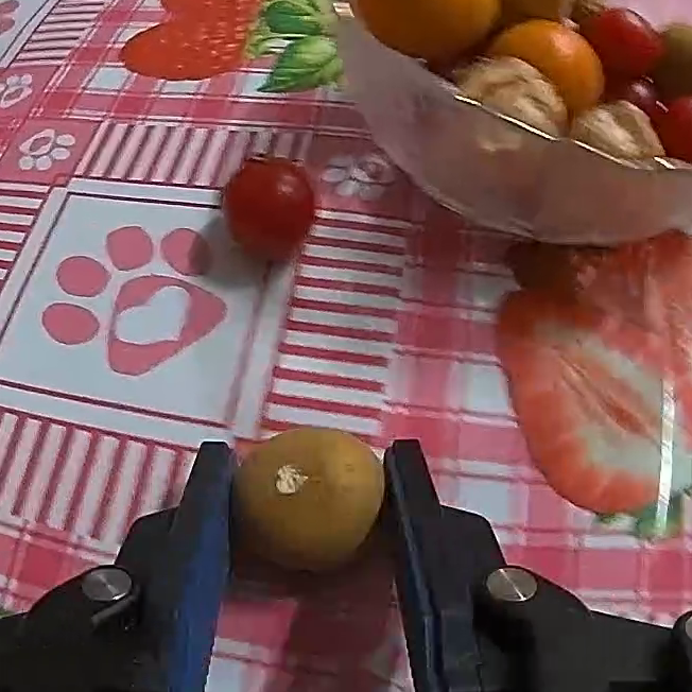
Give your best guess for how wide the cherry tomato is.
A. 22 millimeters B. 42 millimeters
Answer: A.
please estimate depth for the cherry tomato
A. 147 millimeters B. 40 millimeters C. 281 millimeters D. 77 millimeters
Answer: A.
Depth estimate for the yellow-green round fruit, please.
A. 59 millimeters B. 323 millimeters C. 104 millimeters D. 183 millimeters
Answer: C.
